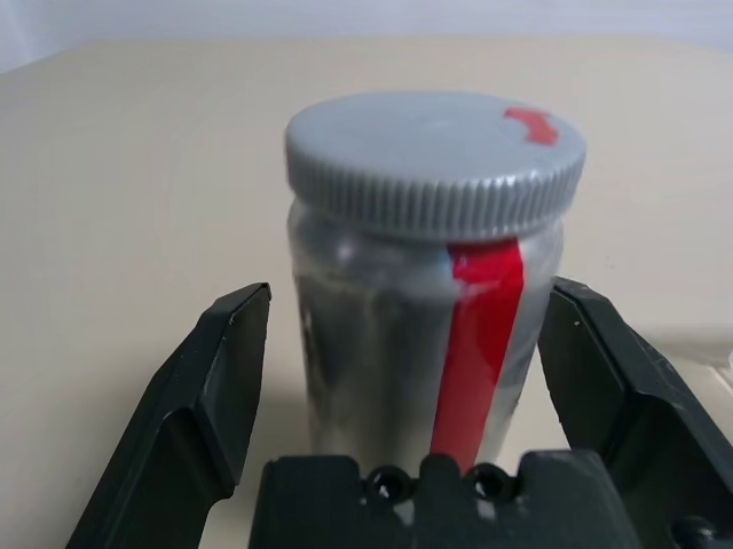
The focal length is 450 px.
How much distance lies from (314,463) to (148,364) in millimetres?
161

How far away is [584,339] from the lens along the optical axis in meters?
0.090

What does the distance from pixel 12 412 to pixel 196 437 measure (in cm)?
14.5

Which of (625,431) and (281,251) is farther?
(281,251)

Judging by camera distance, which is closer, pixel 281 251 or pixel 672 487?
pixel 672 487

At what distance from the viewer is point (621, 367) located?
7.9cm

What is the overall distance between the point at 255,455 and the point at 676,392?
0.130 m

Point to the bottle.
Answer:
(430,285)

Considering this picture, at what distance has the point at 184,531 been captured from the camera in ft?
0.257

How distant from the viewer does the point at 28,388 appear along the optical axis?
182 millimetres

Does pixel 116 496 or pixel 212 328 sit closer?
pixel 116 496

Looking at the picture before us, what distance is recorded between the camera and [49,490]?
5.86 inches

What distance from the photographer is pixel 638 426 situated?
78 mm

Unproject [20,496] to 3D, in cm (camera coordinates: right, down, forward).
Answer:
(-11.5, 7.3, 14.7)

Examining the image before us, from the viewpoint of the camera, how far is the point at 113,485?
0.064 meters

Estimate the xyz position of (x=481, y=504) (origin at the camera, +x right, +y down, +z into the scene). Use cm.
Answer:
(1.4, 2.8, 5.5)

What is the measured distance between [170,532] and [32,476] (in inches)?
4.59

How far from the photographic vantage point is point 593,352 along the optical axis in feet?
0.282
